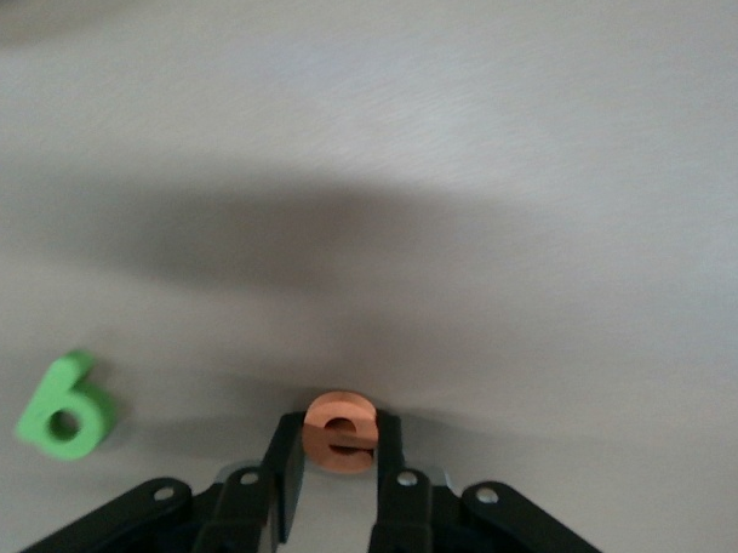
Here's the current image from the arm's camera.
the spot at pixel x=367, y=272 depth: 5.9 in
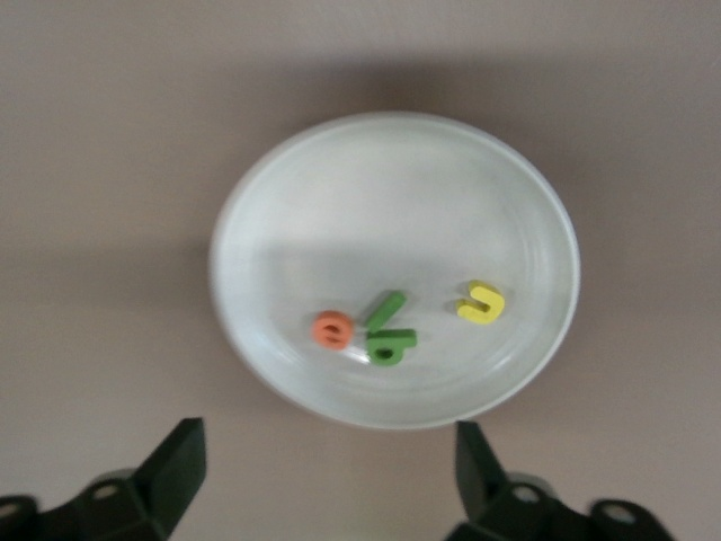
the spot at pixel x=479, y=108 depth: 8.5 in
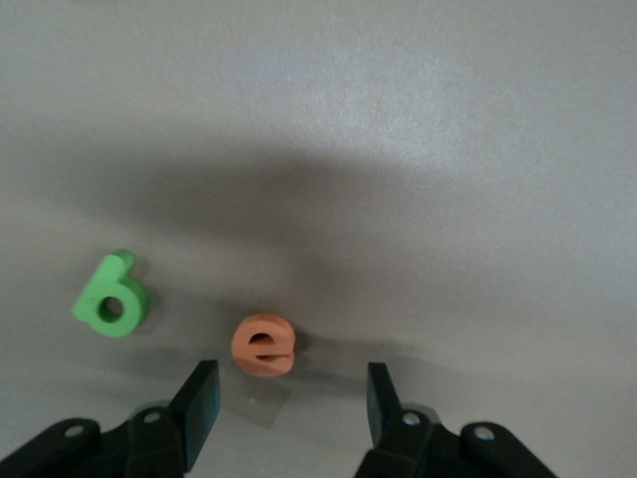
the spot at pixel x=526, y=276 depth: 6.2 in
